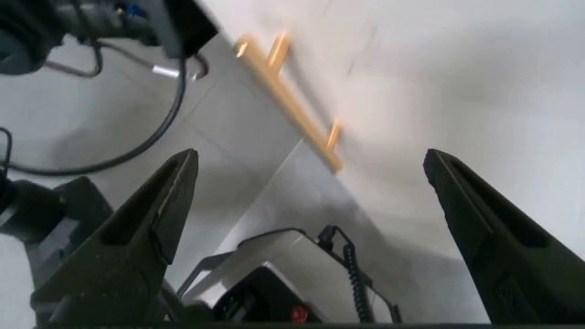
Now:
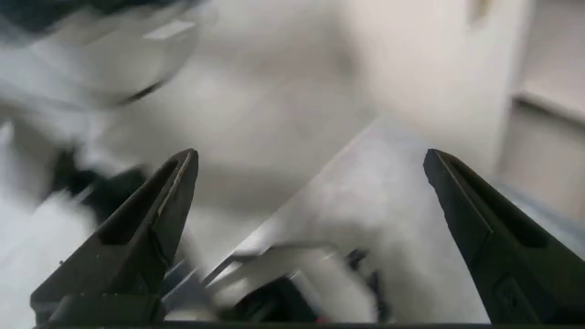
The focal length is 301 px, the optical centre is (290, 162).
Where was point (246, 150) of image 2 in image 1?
hidden
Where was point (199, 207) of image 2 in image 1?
hidden
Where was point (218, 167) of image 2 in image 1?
hidden
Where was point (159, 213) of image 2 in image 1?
on the gripper
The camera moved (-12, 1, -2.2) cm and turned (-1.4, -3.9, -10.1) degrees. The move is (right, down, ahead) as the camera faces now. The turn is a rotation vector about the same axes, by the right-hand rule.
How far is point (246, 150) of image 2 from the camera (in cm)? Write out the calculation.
In image 1: hidden, so can't triangulate
Estimated depth ≈ 82.2 cm
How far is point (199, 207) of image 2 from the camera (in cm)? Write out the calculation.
In image 1: hidden, so can't triangulate
Estimated depth ≈ 85.7 cm
